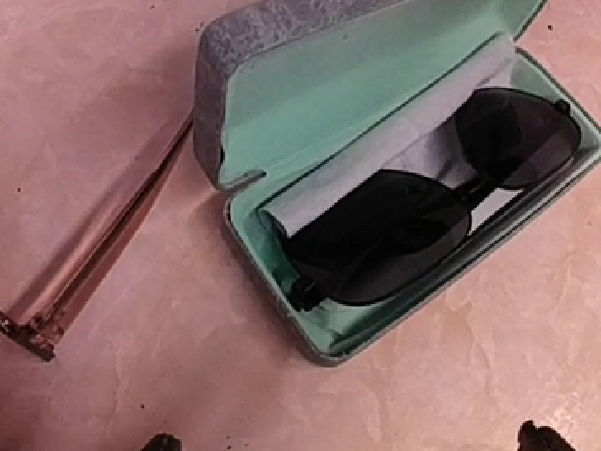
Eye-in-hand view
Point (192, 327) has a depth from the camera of 19 centimetres.
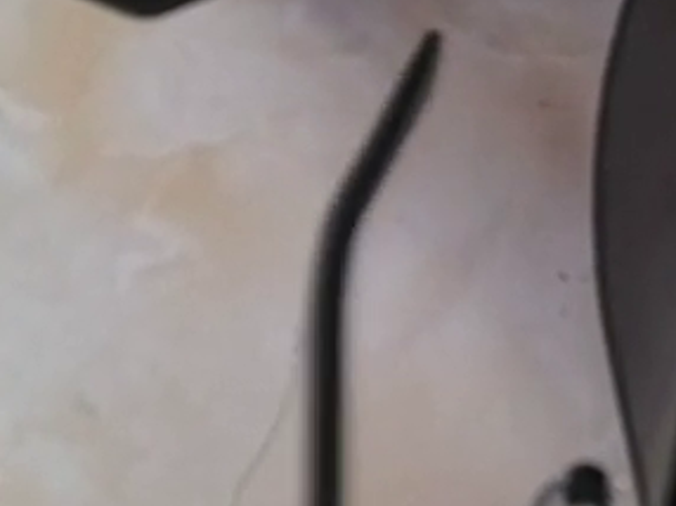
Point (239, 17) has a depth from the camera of 19 centimetres.
